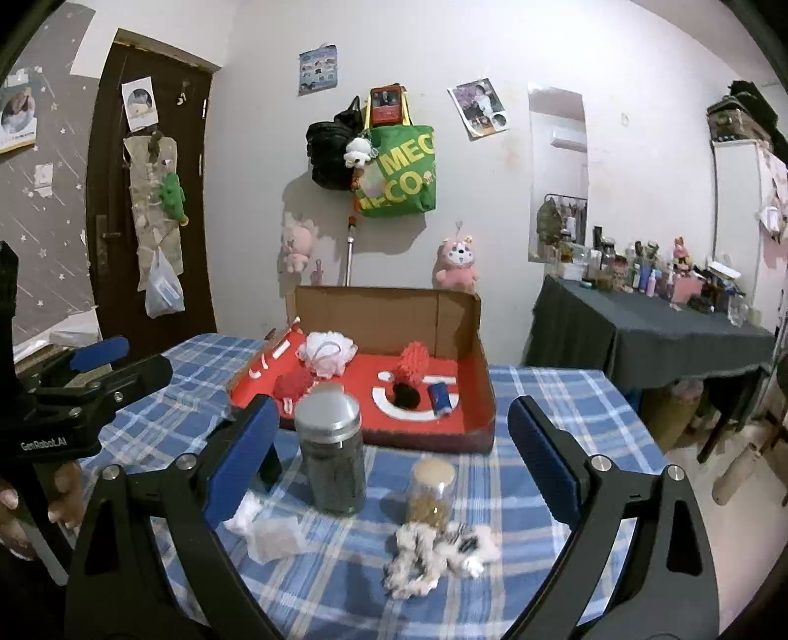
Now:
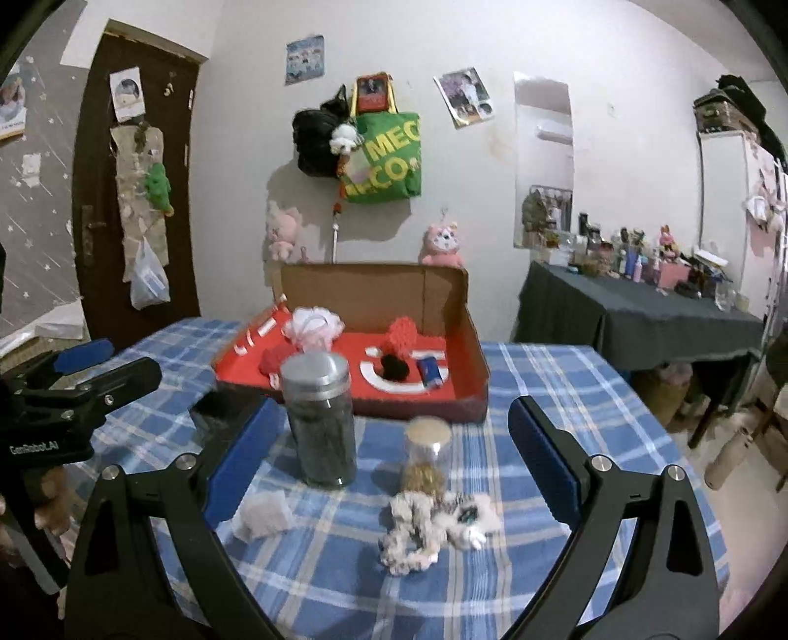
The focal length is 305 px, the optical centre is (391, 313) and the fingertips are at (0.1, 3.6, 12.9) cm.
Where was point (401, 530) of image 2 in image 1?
[404, 559]
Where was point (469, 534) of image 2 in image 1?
[467, 565]
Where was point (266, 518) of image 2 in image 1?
[280, 544]
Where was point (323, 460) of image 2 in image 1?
[334, 491]
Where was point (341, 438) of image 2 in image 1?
[351, 473]
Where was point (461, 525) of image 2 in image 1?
[461, 554]
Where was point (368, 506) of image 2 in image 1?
[375, 534]
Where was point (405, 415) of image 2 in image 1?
[414, 446]
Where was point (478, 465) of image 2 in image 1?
[482, 496]
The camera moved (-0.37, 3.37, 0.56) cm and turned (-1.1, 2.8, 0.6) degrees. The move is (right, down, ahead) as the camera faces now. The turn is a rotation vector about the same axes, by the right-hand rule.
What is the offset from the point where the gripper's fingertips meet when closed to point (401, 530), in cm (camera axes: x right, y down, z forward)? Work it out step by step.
In image 1: (404, 559)
Lens distortion: too large to triangulate
Estimated depth ≈ 19.6 cm
Right of the camera ≈ 0.7 cm
Down from the camera ≈ 17.2 cm
From the fingertips = (right, down, depth) - fingertips = (0.7, 17.2, 19.6) - (0.1, 3.6, 12.9) = (0.6, 13.6, 6.7) cm
Between the fingers? no
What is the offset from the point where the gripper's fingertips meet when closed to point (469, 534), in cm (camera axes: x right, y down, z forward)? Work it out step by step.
In image 1: (467, 565)
Lens distortion: too large to triangulate
Estimated depth ≈ 18.7 cm
Right of the camera ≈ 6.1 cm
Down from the camera ≈ 17.4 cm
From the fingertips = (right, down, depth) - fingertips = (6.1, 17.4, 18.7) - (0.1, 3.6, 12.9) = (6.0, 13.8, 5.8) cm
Between the fingers? no
